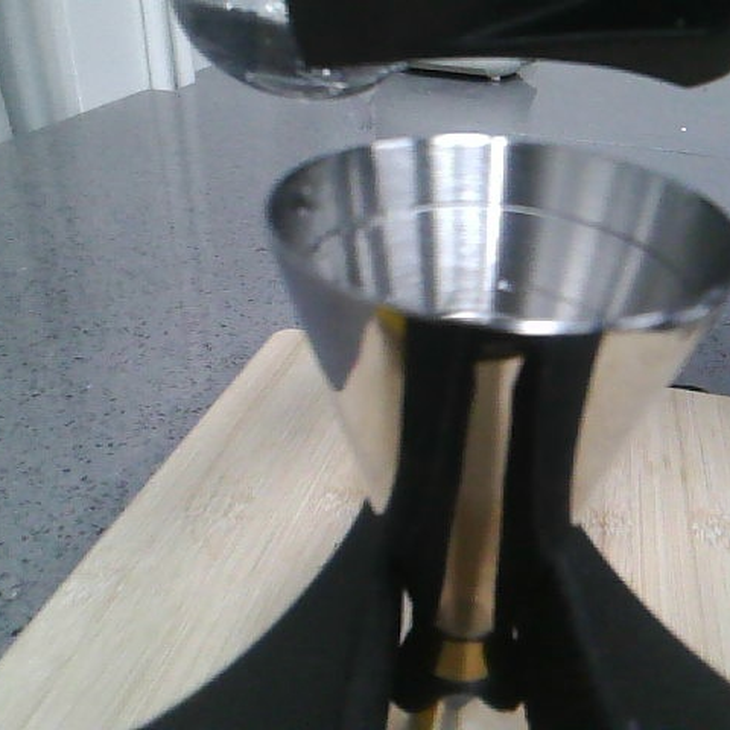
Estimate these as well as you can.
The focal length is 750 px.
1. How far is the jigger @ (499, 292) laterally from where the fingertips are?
0.4 centimeters right
